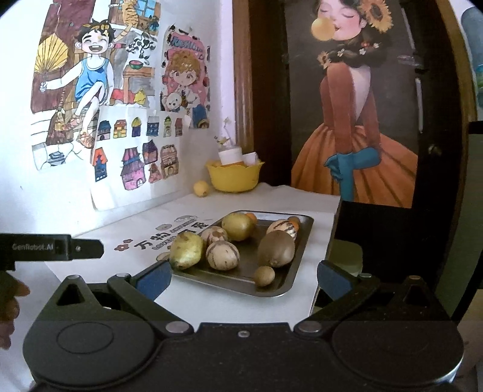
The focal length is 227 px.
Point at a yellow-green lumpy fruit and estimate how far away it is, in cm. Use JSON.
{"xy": [186, 250], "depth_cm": 31.8}
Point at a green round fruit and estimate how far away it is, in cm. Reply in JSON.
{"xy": [238, 226], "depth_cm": 41.2}
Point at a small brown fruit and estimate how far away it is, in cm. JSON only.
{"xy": [264, 275], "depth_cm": 28.5}
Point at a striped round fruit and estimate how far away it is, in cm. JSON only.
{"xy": [222, 255], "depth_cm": 32.2}
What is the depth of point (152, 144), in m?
0.591
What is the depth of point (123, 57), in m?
0.434
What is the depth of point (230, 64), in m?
0.801
